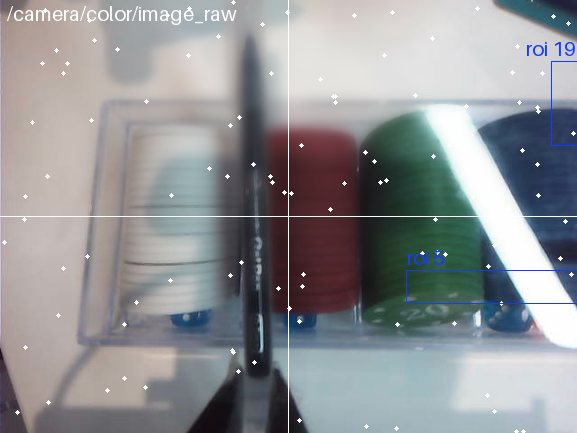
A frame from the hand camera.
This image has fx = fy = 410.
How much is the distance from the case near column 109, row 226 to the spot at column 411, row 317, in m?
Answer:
About 0.120m
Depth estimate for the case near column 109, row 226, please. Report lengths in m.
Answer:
About 0.165m
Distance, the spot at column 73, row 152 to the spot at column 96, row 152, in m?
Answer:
About 0.010m
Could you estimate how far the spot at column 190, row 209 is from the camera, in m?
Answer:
About 0.126m
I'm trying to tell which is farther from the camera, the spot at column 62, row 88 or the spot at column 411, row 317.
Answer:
The spot at column 62, row 88
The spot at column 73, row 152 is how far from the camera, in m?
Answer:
About 0.171m
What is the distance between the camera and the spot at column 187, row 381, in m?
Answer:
About 0.154m
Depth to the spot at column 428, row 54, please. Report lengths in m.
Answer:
About 0.176m
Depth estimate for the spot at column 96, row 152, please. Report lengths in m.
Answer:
About 0.170m
